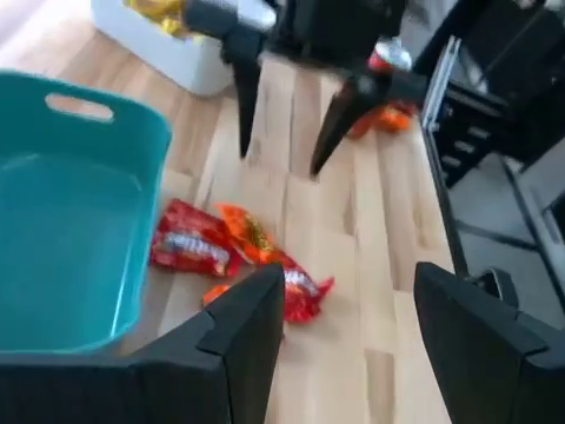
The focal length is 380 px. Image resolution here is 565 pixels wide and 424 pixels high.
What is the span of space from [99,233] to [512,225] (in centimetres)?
223.5

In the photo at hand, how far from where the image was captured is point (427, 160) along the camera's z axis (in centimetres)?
56.9

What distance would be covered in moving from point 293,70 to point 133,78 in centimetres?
23.6

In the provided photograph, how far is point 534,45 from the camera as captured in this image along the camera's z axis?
6.906ft

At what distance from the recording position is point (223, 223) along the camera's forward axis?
371 millimetres

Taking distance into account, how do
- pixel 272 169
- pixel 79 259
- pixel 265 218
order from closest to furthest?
1. pixel 79 259
2. pixel 265 218
3. pixel 272 169

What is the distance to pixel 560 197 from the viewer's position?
2054 millimetres

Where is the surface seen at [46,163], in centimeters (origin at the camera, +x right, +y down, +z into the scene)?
(-20.4, -4.3, 35.2)

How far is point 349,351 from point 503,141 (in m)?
0.622

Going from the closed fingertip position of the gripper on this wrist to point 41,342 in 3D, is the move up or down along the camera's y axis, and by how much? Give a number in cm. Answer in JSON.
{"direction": "down", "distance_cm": 6.9}

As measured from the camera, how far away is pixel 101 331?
28.9cm

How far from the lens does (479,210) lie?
6.570 feet

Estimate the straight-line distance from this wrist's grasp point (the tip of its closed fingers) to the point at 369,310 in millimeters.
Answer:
290

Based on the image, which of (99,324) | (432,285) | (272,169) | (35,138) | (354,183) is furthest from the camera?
(354,183)

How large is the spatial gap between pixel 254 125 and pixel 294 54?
0.678 ft

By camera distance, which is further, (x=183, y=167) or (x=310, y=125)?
(x=310, y=125)

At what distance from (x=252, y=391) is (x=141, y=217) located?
29.6 centimetres

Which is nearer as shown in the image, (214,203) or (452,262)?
(214,203)

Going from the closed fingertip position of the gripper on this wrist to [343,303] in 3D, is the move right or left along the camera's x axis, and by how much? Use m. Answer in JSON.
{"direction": "right", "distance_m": 0.040}

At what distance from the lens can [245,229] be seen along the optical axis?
0.354 metres

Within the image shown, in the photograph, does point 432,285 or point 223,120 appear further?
point 223,120

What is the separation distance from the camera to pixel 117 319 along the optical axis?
296 millimetres

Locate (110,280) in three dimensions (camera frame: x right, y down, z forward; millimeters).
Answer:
(-134, 54, 312)

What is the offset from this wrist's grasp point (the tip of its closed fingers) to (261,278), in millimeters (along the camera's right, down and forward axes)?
(-25, -4, -17)

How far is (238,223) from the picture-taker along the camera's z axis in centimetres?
35.5

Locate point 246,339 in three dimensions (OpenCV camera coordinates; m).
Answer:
(-0.006, 0.023, 0.068)

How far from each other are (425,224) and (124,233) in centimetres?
35.2
